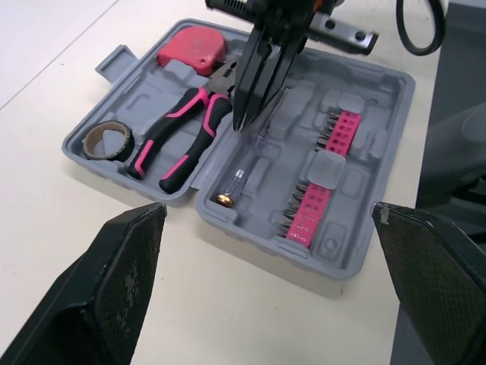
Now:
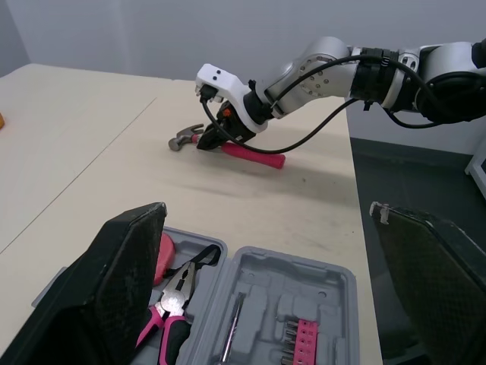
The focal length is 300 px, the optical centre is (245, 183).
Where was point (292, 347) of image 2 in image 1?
[330, 132]
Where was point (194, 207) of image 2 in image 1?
hidden
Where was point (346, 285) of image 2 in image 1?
[402, 89]
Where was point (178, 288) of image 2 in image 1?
[225, 75]
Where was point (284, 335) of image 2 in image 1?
[324, 124]
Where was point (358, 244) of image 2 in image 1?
[428, 63]
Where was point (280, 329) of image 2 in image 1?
[321, 119]
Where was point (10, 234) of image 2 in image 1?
[77, 29]
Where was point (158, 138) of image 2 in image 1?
out of view
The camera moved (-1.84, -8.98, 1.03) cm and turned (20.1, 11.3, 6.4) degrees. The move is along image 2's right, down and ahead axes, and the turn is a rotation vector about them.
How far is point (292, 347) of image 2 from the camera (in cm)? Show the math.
Same point in image 1: (330, 132)
Lens distortion: small
With the camera's turn undone = (330, 132) rotated by (-20.1, -11.3, -6.4) degrees = (268, 233)
Shift in y = 233 - 347 = -114 px
Pixels from centre = 233 - 183 = 50 px
Depth = (focal length × move down - pixels from centre × move ahead) / shift = (300 × (-8.98) - 50 × 1.03) / (-114) = (-2694 - 51.5) / (-114) = -2745.5 / (-114) = 24.1 cm
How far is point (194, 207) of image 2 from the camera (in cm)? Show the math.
Same point in image 1: hidden, so can't triangulate
Estimated depth ≈ 37.2 cm
